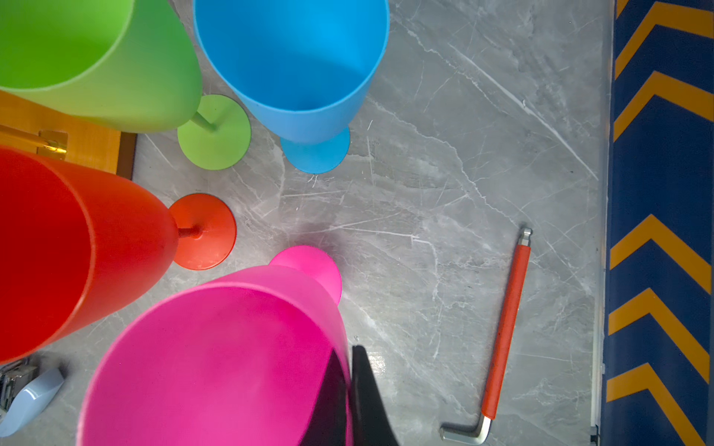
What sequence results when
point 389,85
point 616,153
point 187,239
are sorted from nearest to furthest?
point 187,239
point 389,85
point 616,153

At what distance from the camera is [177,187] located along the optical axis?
262 mm

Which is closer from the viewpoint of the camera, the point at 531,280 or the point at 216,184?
the point at 216,184

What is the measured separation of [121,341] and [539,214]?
36.3 centimetres

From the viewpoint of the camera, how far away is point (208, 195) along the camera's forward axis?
0.862 ft

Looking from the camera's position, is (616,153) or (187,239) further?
(616,153)

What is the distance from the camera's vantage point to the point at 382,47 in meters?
0.110

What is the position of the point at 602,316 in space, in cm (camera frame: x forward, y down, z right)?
(34.2, 12.9, 34.7)

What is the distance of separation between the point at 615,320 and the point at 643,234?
0.110 metres

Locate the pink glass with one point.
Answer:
(217, 347)

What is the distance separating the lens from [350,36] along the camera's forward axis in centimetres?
15.8

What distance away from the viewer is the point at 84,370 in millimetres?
251

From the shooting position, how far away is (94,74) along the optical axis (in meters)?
0.103

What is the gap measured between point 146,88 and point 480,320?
34.1 centimetres

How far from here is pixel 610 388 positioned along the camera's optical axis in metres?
0.327

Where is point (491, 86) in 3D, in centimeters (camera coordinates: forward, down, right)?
(28.9, -14.0, 16.5)

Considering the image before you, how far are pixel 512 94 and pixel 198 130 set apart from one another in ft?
1.154

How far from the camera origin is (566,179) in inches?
11.53
